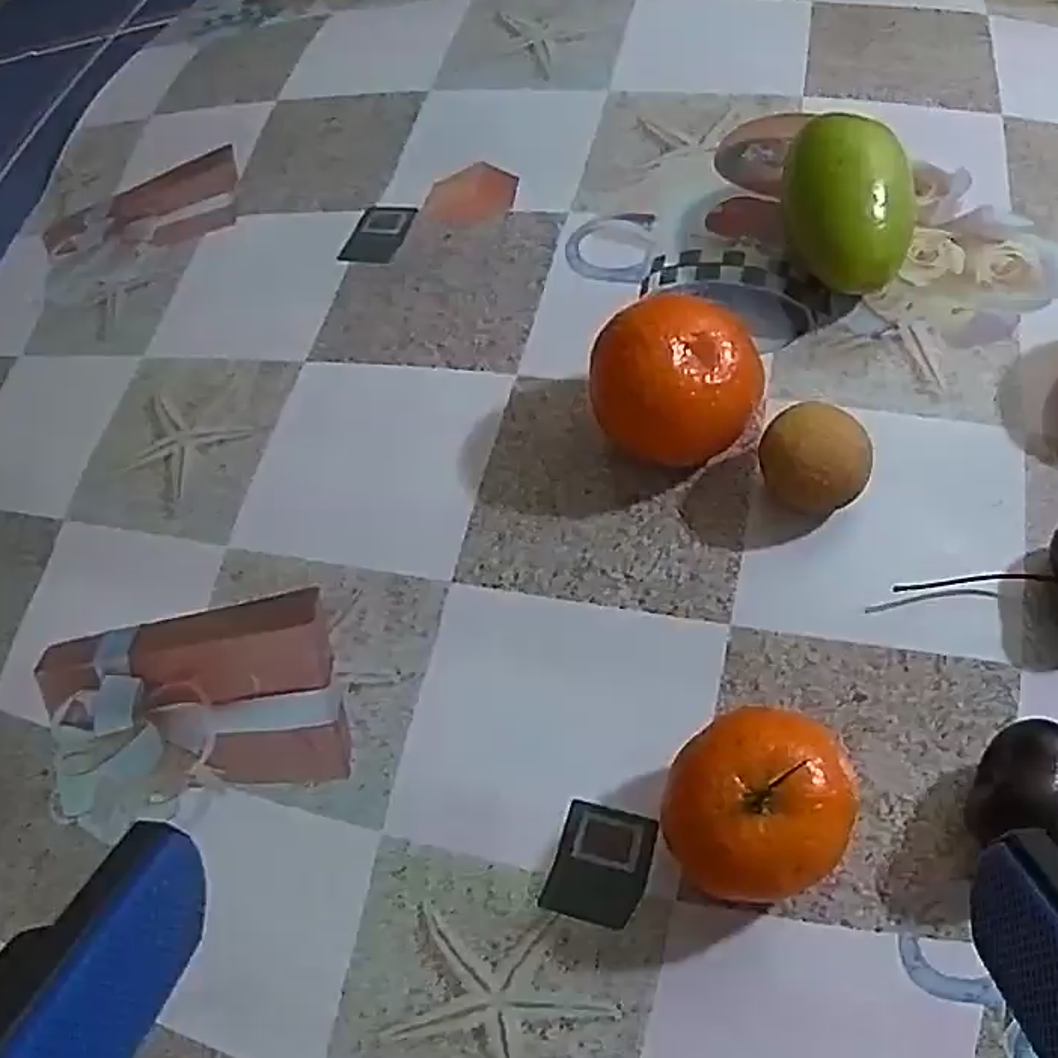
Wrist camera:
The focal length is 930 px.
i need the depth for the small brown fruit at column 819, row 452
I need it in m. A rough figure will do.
About 0.20 m.
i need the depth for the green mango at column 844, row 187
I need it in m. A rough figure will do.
About 0.21 m.
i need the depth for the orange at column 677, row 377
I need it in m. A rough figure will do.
About 0.20 m.
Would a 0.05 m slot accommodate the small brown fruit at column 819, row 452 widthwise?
Yes.
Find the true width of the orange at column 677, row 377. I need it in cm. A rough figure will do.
About 4 cm.
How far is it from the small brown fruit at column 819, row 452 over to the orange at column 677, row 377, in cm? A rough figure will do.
About 3 cm.
